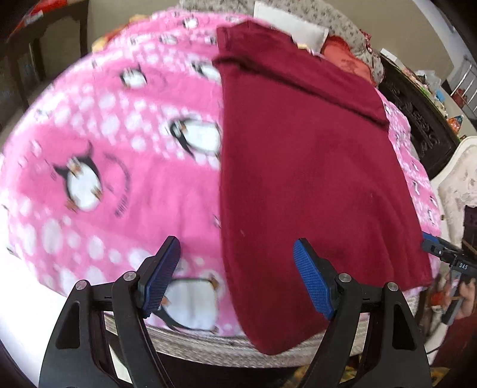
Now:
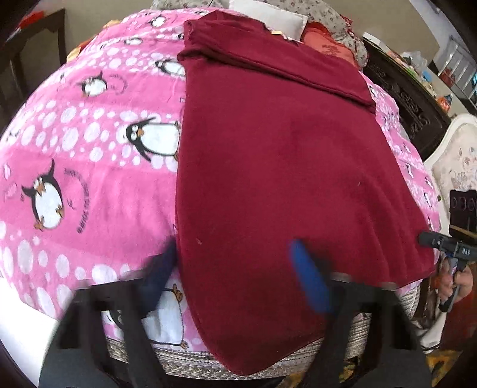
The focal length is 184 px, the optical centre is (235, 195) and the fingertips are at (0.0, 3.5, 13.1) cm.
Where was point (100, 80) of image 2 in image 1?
[139, 74]
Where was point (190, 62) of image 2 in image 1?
[225, 68]
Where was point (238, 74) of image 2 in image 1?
[268, 84]
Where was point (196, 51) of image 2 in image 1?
[230, 58]
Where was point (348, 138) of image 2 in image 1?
[363, 153]
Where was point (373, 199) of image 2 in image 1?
[383, 212]
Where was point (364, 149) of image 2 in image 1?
[377, 164]
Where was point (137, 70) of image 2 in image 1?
[175, 69]
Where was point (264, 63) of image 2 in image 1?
[291, 76]
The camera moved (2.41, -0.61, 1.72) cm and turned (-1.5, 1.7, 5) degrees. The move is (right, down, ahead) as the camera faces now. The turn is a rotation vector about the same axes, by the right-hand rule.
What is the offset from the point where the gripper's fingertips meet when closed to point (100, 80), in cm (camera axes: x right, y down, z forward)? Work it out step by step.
Match in image 1: (139, 74)
Lens distortion: too large to triangulate
Estimated depth: about 14.1 cm
Right of the camera: about -16.0 cm
Down from the camera: about -13.6 cm
From the fingertips = (right, down, depth) - fingertips = (-16.0, -13.6, 14.1) - (0.0, 3.5, 13.1) = (-16.0, -17.1, 1.0) cm
If I closed now, would that point be between the fingertips? no
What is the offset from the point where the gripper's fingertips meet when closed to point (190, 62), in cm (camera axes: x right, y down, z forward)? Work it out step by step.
Match in image 1: (225, 68)
Lens distortion: too large to triangulate
Estimated depth: about 19.6 cm
Right of the camera: about -6.2 cm
Down from the camera: about -17.9 cm
From the fingertips = (right, down, depth) - fingertips = (-6.2, -17.9, 19.6) - (0.0, 3.5, 13.1) = (-6.2, -21.4, 6.5) cm
If I closed now, would that point be between the fingertips? no
